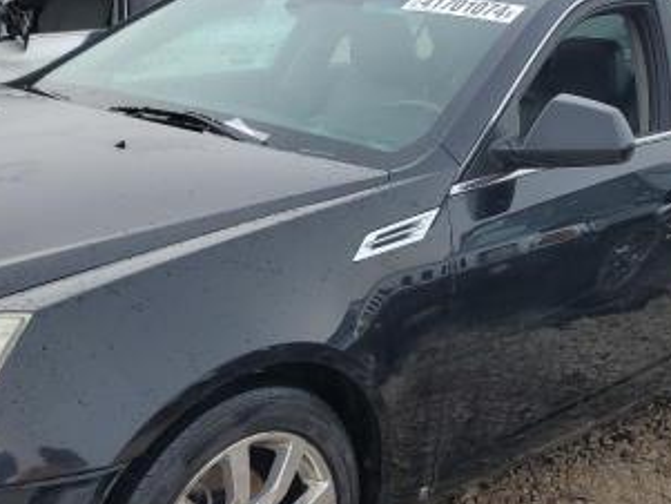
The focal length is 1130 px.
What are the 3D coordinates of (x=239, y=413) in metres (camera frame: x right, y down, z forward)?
(-0.19, 0.32, 2.21)

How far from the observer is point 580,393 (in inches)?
129

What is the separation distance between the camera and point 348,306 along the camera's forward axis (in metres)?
2.44

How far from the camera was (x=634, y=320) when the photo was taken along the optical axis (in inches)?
133

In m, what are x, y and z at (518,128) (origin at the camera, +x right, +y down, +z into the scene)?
(0.46, -0.31, 2.96)

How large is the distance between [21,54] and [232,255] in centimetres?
338

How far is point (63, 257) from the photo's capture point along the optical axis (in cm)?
218

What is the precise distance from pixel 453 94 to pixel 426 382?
2.47 feet

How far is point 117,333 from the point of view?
2048 mm

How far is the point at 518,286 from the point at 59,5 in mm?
3655

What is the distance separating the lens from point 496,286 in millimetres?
2811

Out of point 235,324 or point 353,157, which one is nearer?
point 235,324

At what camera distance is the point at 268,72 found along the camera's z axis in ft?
10.7

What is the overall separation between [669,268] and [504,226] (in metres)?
0.86

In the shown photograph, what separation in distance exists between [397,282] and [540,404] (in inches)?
30.2

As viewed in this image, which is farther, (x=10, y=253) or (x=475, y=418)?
(x=475, y=418)

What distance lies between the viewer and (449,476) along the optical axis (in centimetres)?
288

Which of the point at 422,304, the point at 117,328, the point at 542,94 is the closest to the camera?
the point at 117,328

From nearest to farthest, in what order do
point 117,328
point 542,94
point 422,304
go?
point 117,328 < point 422,304 < point 542,94

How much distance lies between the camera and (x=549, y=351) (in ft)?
10.0

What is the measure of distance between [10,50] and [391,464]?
340 cm

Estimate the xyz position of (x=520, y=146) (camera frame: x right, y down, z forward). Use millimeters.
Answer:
(451, -258, 2853)

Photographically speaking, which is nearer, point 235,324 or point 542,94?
point 235,324
